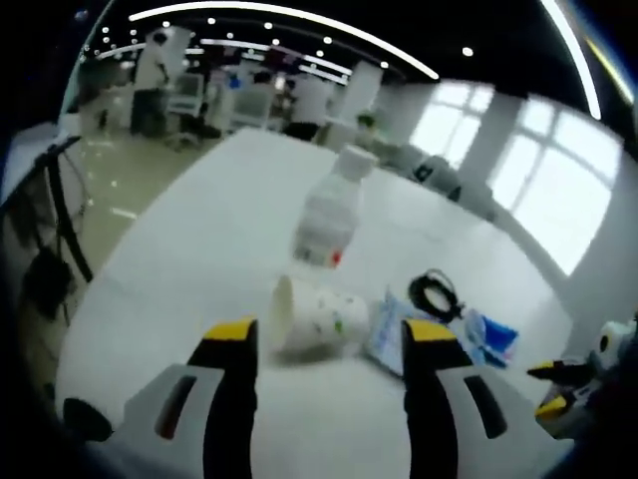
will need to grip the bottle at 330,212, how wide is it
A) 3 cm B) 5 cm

B

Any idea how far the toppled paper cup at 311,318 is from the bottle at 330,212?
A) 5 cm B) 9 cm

B

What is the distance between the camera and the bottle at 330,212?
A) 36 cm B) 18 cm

B

